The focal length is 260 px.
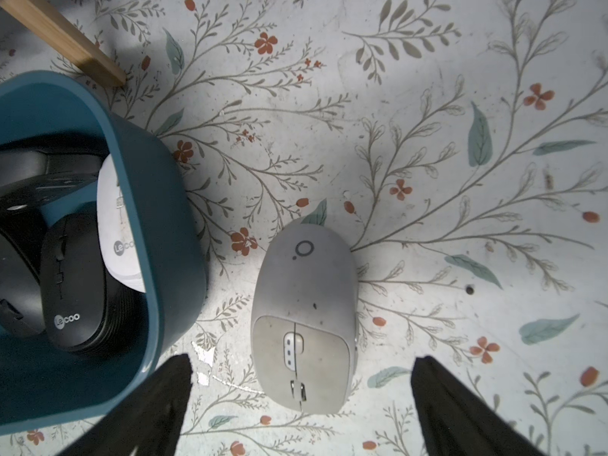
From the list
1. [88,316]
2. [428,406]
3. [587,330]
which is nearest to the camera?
[428,406]

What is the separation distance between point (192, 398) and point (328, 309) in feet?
0.455

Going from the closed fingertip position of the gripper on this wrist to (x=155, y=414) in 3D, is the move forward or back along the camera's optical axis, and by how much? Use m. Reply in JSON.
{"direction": "back", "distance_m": 0.019}

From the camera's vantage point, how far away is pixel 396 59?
0.157 meters

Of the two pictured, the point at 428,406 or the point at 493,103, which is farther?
the point at 493,103

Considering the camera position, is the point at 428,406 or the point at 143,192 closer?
the point at 428,406

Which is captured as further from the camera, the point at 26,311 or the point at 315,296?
the point at 26,311

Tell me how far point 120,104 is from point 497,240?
27.4 centimetres

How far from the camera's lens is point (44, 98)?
0.468 feet

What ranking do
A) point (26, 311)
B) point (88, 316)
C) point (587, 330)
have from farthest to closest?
point (26, 311), point (88, 316), point (587, 330)

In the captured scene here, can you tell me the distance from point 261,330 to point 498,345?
0.466 feet

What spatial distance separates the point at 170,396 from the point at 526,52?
9.13 inches

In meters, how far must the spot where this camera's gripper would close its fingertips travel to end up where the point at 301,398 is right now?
0.069

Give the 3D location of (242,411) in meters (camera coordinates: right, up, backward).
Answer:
(-0.045, -0.124, -0.187)

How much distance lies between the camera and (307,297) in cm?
13.6

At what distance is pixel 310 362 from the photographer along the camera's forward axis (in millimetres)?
137

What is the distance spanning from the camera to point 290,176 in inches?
6.79

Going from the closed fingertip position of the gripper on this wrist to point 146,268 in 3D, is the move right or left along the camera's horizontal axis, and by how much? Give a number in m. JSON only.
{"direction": "left", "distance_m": 0.075}

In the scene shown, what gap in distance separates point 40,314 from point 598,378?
1.202 feet

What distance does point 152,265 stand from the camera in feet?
0.400

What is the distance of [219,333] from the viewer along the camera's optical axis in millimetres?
188

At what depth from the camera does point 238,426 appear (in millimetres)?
188

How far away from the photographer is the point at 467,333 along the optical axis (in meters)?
0.157

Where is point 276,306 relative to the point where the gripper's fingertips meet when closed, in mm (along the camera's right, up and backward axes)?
(-16, 9, -45)

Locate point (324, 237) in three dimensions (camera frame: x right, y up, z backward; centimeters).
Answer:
(1.2, -0.5, -15.5)

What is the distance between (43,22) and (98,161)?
0.247ft

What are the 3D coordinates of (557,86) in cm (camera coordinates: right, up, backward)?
(14.3, 7.4, -14.2)
